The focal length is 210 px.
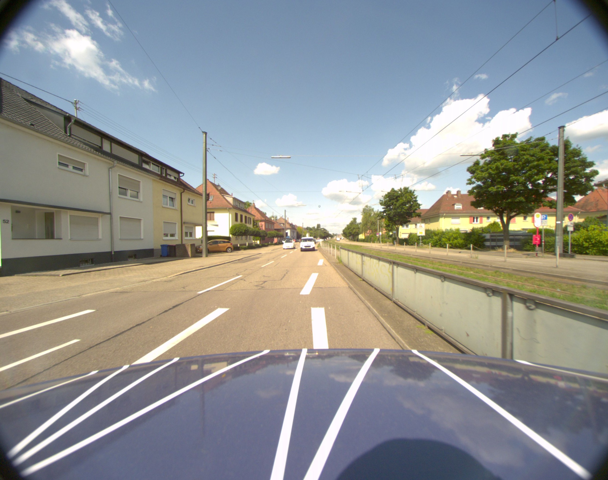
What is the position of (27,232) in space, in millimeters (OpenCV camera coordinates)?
(-14101, -511, 10842)

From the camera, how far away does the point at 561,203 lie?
63.4 ft

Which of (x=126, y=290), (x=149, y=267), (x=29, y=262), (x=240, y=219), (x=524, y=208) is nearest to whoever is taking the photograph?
(x=126, y=290)

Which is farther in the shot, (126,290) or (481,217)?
(481,217)

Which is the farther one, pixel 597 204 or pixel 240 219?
pixel 597 204

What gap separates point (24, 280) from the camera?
30.1 feet

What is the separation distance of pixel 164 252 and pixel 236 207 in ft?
71.0

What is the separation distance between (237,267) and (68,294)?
7391 millimetres

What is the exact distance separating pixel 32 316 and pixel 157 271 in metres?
6.60

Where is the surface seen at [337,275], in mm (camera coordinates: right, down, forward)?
(1463, 1473, 9622)

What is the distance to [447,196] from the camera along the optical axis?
152 ft

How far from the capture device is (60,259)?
36.2ft

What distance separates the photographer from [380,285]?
17.2 ft

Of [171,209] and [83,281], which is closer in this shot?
[83,281]

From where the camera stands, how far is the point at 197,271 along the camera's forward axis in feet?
38.5

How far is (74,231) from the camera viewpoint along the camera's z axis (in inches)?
464

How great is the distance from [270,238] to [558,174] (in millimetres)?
54554

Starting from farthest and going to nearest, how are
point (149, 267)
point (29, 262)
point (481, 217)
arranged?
point (481, 217) → point (149, 267) → point (29, 262)

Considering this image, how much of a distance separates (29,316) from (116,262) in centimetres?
1071

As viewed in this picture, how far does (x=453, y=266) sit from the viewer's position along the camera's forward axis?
1306 centimetres

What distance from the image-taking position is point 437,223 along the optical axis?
44040 millimetres

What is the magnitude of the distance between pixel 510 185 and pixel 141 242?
3158cm

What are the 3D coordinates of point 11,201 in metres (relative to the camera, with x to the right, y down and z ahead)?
(-12.77, -1.79, 9.29)
